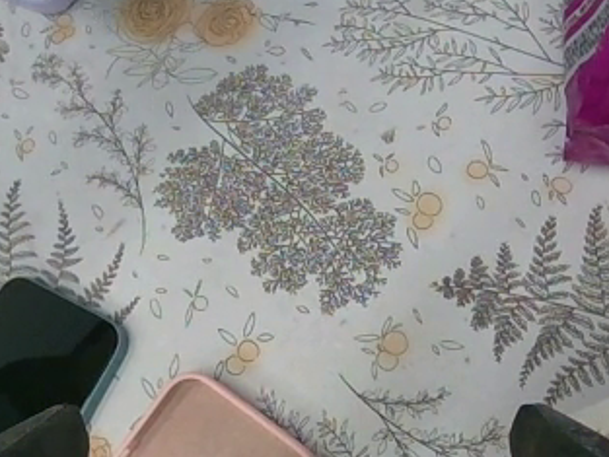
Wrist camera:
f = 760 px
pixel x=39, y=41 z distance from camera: 410 mm
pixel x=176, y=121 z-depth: 368 mm
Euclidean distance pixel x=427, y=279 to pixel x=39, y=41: 244 mm
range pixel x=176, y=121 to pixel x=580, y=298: 199 mm
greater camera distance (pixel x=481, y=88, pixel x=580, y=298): pixel x=481, y=88
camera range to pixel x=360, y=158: 334 mm
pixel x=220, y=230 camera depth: 339 mm
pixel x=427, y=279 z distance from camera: 306 mm
